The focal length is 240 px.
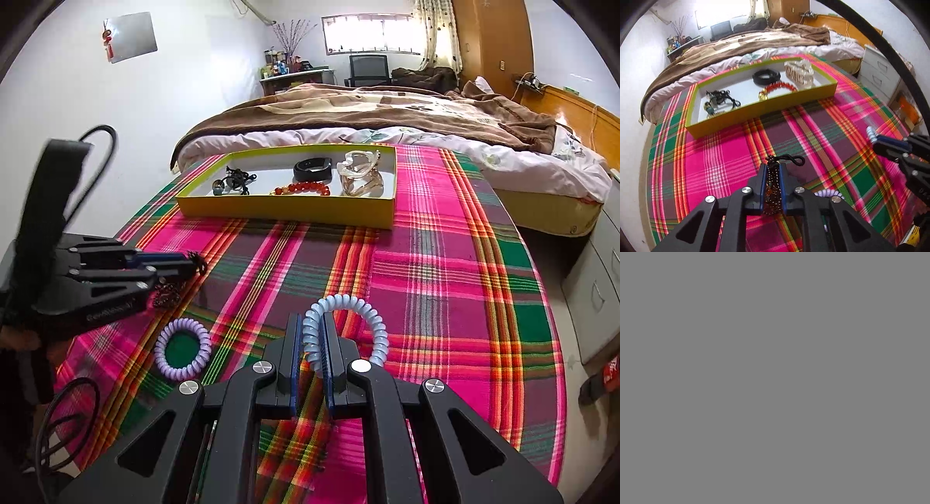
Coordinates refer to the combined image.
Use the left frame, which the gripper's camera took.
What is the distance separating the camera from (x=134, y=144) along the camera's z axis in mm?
1055

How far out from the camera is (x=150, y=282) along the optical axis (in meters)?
0.14

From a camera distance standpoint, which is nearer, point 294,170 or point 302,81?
point 294,170

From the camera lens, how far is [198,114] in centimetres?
148.1

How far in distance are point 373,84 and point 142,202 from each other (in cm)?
249.9

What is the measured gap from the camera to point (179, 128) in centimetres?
136.6

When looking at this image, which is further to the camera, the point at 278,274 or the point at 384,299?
the point at 278,274

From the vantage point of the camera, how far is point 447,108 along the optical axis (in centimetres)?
93.3

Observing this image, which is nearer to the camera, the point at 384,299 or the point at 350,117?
the point at 384,299

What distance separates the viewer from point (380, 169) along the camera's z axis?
0.31 metres

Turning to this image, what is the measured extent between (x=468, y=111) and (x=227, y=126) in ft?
4.25

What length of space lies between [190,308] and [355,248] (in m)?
0.16

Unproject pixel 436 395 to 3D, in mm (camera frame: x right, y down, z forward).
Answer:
(38, 40, 55)

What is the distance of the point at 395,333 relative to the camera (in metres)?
0.15

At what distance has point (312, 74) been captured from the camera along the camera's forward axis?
6.629 ft

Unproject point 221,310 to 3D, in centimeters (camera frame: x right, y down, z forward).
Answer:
(-7.0, 4.1, 18.2)

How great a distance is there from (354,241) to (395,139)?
525 millimetres

